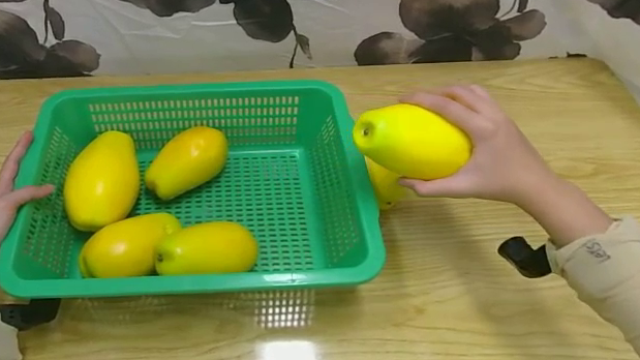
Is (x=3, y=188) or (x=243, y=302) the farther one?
(x=243, y=302)

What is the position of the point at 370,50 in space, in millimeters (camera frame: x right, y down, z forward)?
(74, -211, 740)

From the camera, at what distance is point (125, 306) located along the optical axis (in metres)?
0.52

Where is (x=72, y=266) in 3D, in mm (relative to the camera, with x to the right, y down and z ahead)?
(-259, 103, 509)

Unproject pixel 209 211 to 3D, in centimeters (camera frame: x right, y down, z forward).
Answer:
(-12.8, 4.1, 58.2)

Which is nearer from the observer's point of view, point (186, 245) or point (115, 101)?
point (186, 245)

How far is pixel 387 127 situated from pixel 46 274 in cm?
35.7

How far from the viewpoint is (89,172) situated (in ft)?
1.68

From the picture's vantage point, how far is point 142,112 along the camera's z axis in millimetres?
592

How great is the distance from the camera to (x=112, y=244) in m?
0.49

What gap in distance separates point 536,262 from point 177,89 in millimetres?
408

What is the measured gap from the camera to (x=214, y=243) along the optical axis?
0.49m

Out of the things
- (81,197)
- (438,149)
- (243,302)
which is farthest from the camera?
(243,302)

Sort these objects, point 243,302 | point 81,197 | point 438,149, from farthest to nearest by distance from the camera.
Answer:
1. point 243,302
2. point 81,197
3. point 438,149

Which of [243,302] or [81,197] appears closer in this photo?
[81,197]

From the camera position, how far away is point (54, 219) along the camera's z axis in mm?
497

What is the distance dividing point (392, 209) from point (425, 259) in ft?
0.23

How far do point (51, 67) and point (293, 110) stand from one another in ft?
1.20

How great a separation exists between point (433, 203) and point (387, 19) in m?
0.28

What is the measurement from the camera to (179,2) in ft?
1.97

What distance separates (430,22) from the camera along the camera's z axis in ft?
2.32

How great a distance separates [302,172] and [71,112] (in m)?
0.29

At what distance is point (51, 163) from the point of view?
508mm
